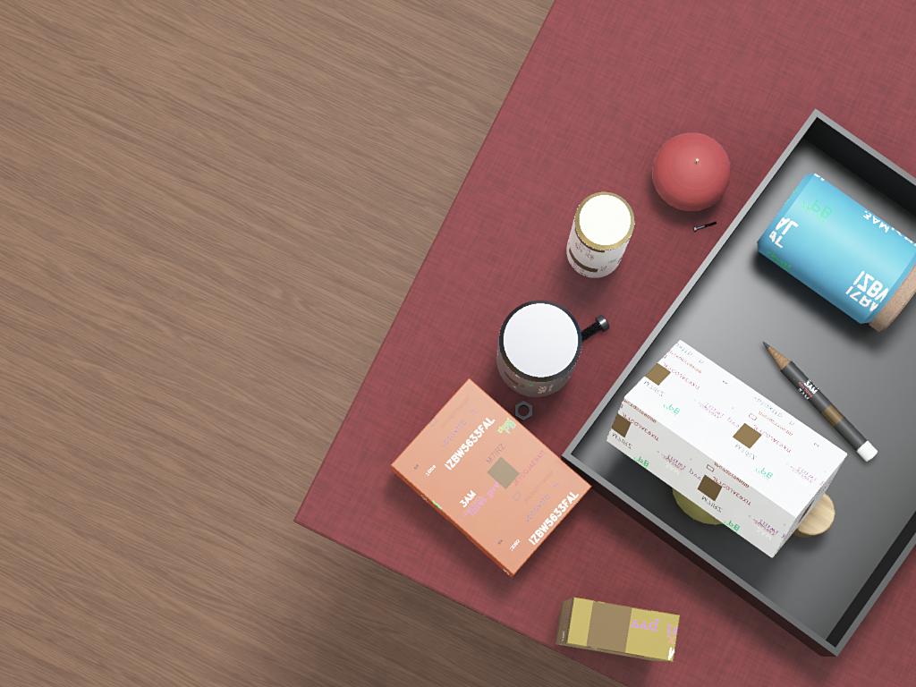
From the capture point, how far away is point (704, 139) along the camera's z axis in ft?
5.74

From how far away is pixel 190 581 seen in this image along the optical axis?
96.74 inches

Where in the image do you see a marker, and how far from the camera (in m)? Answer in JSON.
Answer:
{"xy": [823, 405], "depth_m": 1.750}

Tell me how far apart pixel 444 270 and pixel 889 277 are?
0.41m

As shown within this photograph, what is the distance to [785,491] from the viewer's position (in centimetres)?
158.5

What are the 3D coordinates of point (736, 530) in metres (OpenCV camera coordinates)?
(0.241, 0.161, 1.623)

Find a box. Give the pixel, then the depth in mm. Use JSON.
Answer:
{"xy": [725, 447], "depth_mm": 1603}

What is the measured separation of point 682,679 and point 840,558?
185 millimetres

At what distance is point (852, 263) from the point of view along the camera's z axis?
1.70 metres

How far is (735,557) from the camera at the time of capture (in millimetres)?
1741

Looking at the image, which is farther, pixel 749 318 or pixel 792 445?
pixel 749 318

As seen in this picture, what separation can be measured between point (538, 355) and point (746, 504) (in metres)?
0.23

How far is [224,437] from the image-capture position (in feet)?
8.16

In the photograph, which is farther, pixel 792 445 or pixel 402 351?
pixel 402 351

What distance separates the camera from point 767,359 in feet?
5.81

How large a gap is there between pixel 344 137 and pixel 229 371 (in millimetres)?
356

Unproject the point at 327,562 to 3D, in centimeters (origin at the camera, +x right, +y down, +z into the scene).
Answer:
(-17.1, 28.7, 246.1)

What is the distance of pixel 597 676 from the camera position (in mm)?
2438
